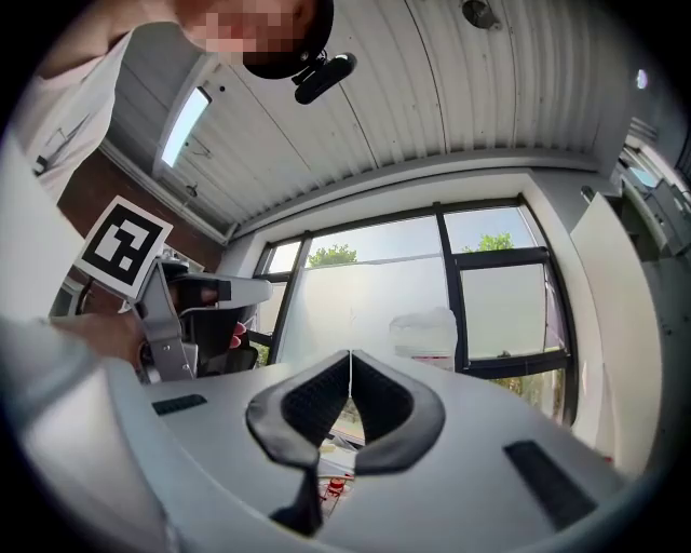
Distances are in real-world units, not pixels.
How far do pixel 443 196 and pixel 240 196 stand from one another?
2629mm

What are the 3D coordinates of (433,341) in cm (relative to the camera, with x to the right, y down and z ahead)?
(28.6, 24.2, 50.4)

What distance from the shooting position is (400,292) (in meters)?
1.307

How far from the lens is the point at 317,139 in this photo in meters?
1.290

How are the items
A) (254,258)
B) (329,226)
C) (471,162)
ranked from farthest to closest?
(254,258) > (329,226) > (471,162)

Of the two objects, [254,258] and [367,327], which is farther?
[254,258]

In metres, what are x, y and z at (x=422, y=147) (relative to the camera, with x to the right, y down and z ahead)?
(0.669, -1.165, 1.223)

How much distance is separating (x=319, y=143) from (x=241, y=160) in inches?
39.41

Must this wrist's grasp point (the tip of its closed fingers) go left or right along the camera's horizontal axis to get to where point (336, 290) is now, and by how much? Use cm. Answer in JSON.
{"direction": "left", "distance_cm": 13.7}

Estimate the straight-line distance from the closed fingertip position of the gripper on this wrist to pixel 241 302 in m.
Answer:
0.108

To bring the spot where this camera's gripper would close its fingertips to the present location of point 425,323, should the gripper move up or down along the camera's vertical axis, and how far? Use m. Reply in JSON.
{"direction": "down", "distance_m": 0.129}

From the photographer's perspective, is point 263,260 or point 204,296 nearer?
point 204,296

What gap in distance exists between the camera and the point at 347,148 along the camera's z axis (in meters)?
1.354

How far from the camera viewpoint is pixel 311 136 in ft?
4.144

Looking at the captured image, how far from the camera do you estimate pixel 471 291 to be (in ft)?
3.501

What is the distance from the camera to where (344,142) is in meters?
1.295

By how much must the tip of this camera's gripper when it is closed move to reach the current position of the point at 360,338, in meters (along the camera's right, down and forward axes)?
(0.082, 0.491, 1.168)

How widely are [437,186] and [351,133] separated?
92.3 cm

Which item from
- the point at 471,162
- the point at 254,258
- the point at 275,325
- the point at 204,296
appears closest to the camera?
the point at 204,296

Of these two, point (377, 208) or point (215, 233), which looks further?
point (215, 233)

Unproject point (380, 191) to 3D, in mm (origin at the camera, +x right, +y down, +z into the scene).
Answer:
(292, -792, 1489)

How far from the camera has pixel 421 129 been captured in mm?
1072

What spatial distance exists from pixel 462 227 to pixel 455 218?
12.9 cm

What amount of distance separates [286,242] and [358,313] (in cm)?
167.4

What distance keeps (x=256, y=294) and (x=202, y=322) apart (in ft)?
0.196

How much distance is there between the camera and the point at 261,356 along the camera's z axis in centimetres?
164.9

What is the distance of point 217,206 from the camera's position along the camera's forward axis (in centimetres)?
221.1
